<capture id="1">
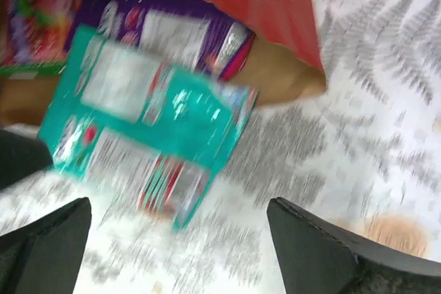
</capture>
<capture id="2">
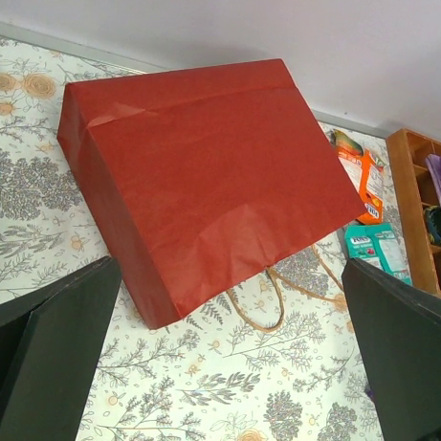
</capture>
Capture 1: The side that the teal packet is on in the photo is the left.
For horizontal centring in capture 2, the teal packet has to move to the left.
